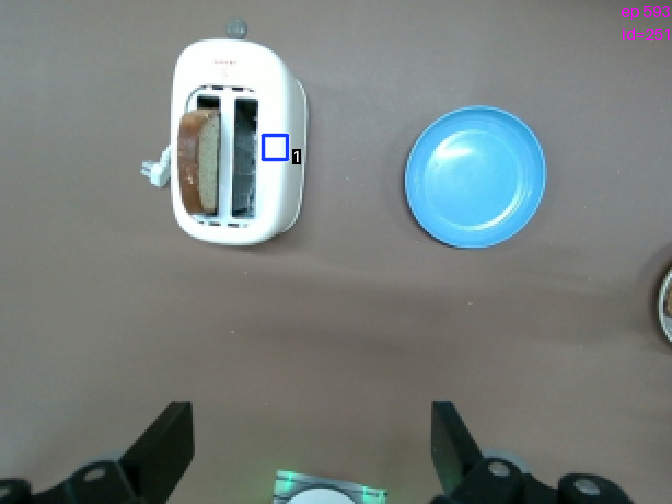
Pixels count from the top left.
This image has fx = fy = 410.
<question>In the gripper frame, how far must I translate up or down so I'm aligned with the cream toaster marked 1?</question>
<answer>6.1 in up</answer>
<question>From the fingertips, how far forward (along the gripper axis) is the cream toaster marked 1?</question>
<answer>~11.5 in</answer>
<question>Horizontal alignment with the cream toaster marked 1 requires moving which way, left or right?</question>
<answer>left</answer>
